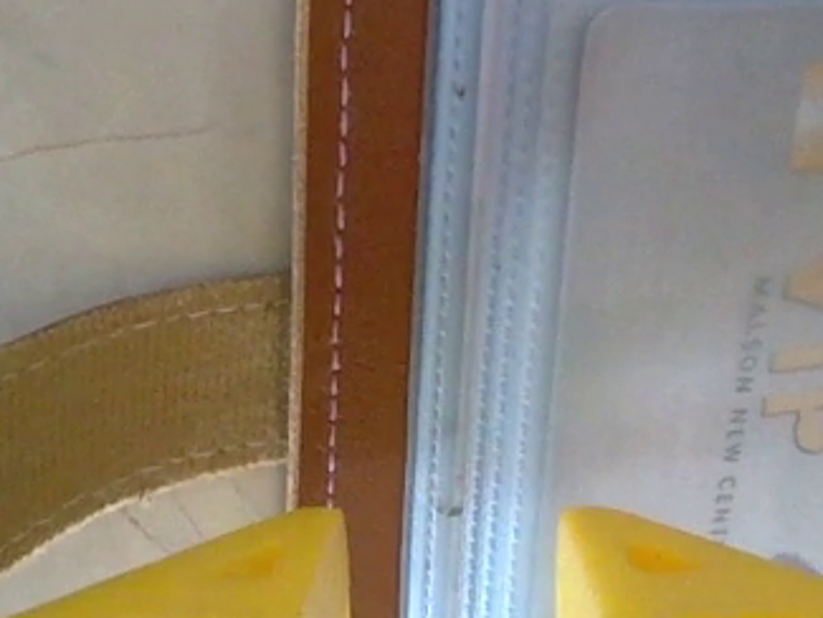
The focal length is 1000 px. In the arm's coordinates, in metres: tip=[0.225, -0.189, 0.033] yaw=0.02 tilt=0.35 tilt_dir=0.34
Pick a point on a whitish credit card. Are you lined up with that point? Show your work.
Whitish credit card: pixel (786, 333)
Going straight down, the gripper lands at: (414, 486)
Gap right in the picture ≈ 0.038 m
Gap up in the picture ≈ 0.014 m
Picture right, in the arm's axes = (cos(yaw), sin(yaw)) = (cos(0.02), sin(0.02)) = (1.000, 0.020)
Picture up, in the arm's axes = (-sin(yaw), cos(yaw)) = (-0.020, 1.000)
Move = gap right * picture right + gap up * picture up = 0.038 * (1.000, 0.020) + 0.014 * (-0.020, 1.000) = (0.038, 0.015) m
Goal = tip + move = (0.225, -0.189) + (0.038, 0.015) = (0.263, -0.174) m
Length of the move = sqrt(0.038^2 + 0.015^2) = 0.041 m
Lined up (within 0.02 m)? 0.041 >= 0.02, so no
